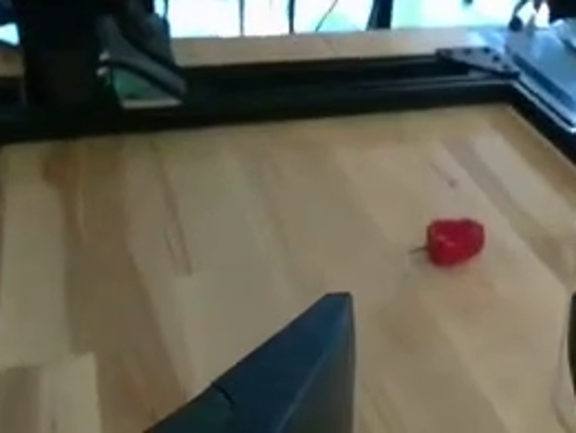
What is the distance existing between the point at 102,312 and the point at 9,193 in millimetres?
137

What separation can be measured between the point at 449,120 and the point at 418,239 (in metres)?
0.178

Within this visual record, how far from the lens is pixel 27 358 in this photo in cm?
37.2

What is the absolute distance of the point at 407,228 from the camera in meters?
0.469

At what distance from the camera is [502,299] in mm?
411

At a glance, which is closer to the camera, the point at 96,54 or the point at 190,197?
the point at 190,197

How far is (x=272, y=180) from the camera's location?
513 millimetres

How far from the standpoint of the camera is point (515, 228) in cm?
47.1

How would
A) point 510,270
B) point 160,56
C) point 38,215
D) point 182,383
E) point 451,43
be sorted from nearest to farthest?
1. point 182,383
2. point 510,270
3. point 38,215
4. point 160,56
5. point 451,43

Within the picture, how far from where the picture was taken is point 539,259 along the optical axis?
17.46 inches

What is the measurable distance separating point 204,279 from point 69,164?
0.519 feet

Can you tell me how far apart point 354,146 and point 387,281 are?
0.162 metres

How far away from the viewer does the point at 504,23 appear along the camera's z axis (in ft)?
10.746

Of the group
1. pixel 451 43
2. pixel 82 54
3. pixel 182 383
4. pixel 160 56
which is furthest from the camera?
pixel 451 43

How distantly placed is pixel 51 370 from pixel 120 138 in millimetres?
231

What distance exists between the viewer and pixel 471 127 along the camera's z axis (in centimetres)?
59.3

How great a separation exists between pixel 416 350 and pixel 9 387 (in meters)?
0.196

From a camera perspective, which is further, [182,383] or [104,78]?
[104,78]

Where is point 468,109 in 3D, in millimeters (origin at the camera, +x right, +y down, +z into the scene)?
(162, -96, 621)

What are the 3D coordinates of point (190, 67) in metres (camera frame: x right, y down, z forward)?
(-0.078, -0.125, 0.616)

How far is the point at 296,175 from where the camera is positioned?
520 millimetres

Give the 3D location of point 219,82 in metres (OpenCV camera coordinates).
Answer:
(-0.053, -0.109, 0.600)

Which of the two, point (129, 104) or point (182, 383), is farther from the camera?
point (129, 104)
